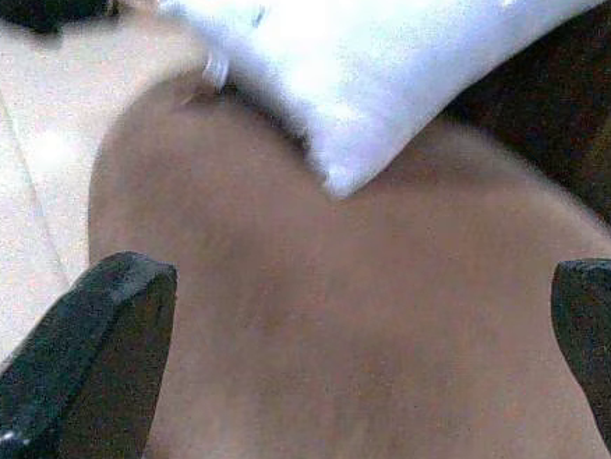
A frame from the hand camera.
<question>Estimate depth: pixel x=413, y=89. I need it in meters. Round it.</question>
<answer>Roughly 0.48 meters from the viewpoint.</answer>
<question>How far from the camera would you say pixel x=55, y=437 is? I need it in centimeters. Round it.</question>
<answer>It's roughly 6 centimeters from the lens.</answer>
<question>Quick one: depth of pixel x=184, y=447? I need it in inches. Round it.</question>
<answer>Around 13 inches.</answer>
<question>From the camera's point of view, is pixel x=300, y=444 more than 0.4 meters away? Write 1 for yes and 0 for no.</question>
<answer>0</answer>
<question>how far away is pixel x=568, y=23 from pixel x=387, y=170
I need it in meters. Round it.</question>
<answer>They're about 0.30 meters apart.</answer>
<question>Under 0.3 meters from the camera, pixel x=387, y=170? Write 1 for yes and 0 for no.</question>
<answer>0</answer>
